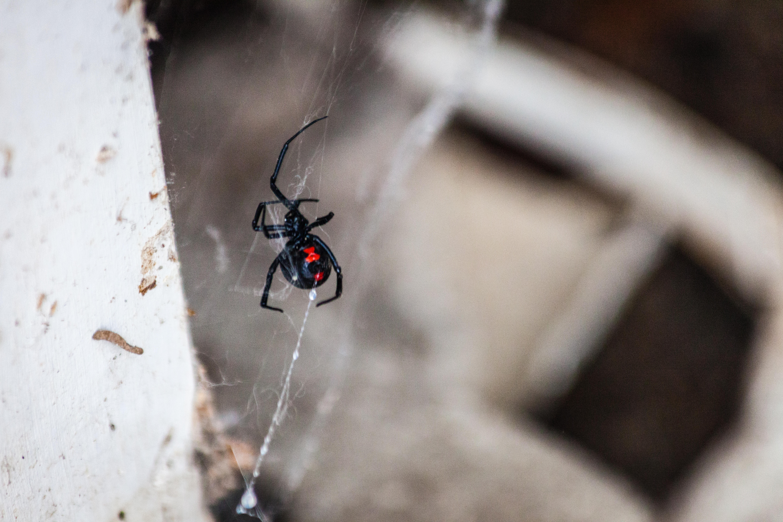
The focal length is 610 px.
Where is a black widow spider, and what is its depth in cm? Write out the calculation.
Position in the image: (301, 242)
Edges: (283, 145), (316, 305)
Size in the image = √((316 − 283)² + (305 − 145)²) = 163 px
Actual size ≈ 3.2 cm
Distance = focal length × actual size / size in the image = 610 × 3.2 / 163 = 12.0 cm
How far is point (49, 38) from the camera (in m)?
0.070
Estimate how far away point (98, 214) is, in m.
0.077
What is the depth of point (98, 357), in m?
0.080
